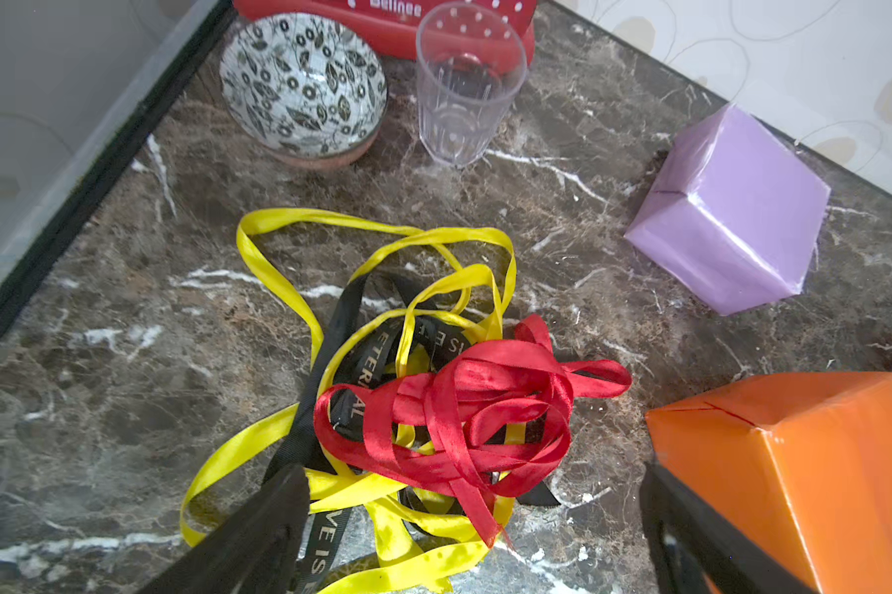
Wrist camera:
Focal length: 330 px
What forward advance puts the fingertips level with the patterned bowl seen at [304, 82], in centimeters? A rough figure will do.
27

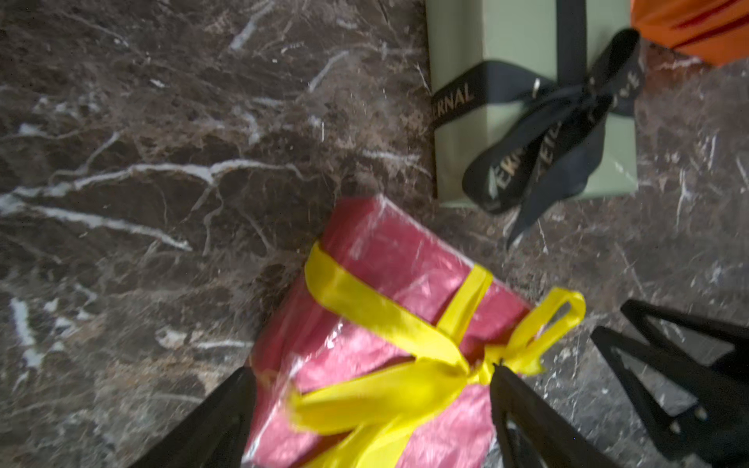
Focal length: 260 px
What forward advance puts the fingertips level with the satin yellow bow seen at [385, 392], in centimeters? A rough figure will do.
2

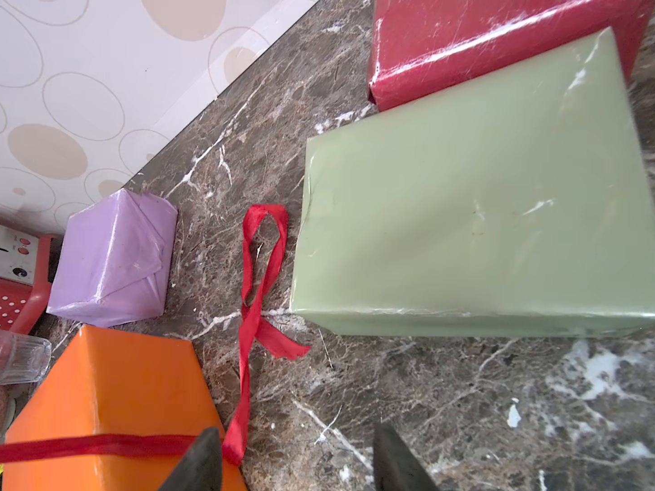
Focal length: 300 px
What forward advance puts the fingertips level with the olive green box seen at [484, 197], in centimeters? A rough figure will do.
9

